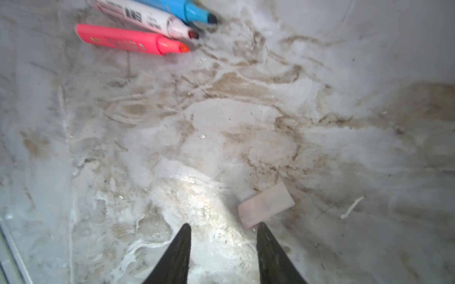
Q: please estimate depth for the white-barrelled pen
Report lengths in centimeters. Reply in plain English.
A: It's 12.8 centimetres away.
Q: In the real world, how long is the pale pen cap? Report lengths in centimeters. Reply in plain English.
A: Roughly 4.0 centimetres.
